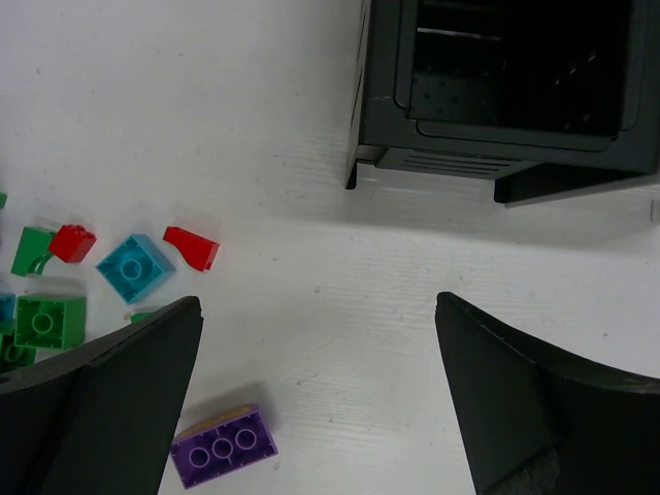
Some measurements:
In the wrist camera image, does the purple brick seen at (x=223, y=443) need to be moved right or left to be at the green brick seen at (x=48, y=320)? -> Left
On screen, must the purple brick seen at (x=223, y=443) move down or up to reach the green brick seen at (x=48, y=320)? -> Up
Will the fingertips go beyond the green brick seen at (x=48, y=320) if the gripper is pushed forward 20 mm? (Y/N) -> N
